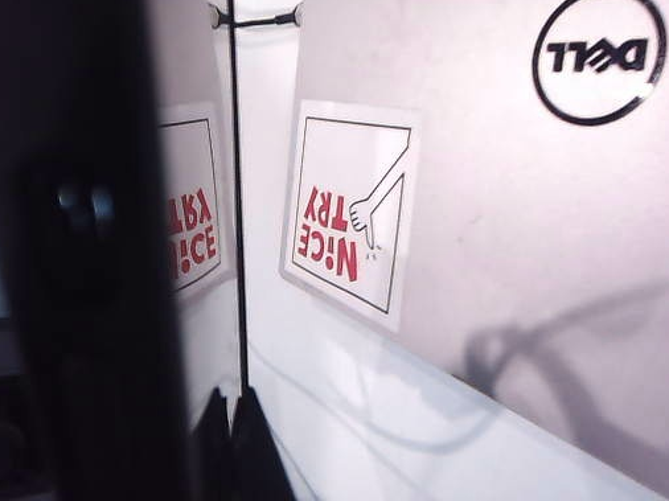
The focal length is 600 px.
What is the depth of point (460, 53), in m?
0.216
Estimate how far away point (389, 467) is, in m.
0.274
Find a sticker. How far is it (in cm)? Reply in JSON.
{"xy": [349, 206], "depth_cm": 27.1}
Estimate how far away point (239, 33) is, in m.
0.419
